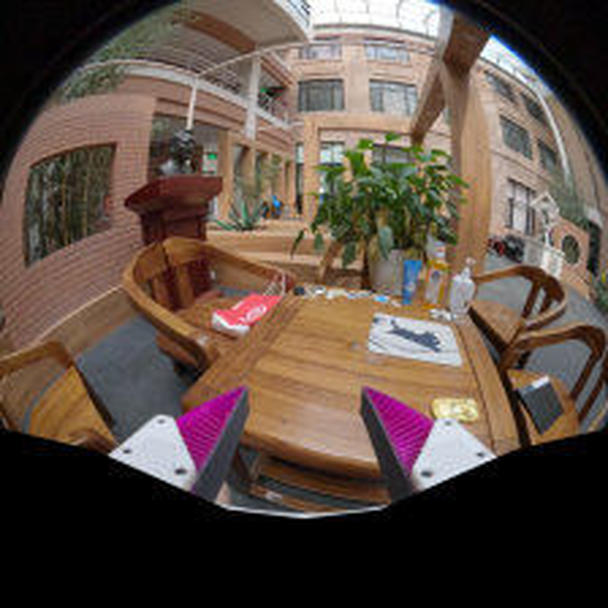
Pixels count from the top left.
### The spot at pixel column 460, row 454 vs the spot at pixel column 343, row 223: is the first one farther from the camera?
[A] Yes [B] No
[B] No

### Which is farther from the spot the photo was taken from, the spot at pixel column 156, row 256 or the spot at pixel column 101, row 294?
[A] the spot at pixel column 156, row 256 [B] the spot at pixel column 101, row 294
[B] the spot at pixel column 101, row 294

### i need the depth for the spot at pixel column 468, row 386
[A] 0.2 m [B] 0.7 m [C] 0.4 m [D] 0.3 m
[C] 0.4 m

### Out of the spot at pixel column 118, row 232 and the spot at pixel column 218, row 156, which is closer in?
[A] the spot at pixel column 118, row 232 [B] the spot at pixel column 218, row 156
[A] the spot at pixel column 118, row 232

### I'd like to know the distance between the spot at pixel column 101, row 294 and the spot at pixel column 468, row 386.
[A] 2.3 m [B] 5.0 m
[A] 2.3 m

